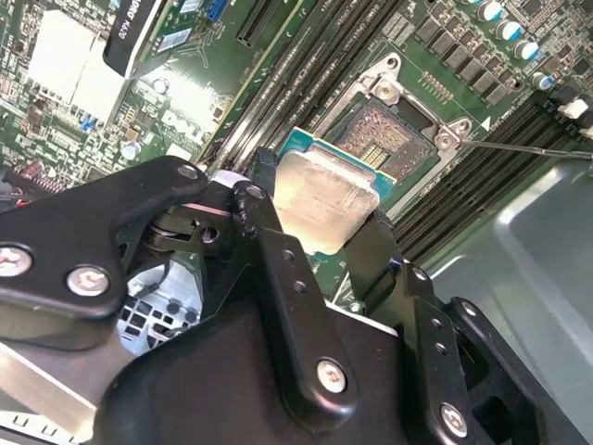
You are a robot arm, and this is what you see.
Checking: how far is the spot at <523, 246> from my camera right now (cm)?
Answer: 21.3 cm
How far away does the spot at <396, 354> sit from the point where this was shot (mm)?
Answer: 85 mm
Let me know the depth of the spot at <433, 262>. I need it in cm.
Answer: 26.0 cm
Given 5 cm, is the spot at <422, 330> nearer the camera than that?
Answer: no
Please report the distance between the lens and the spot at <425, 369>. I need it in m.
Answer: 0.075 m
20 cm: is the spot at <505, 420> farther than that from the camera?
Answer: no
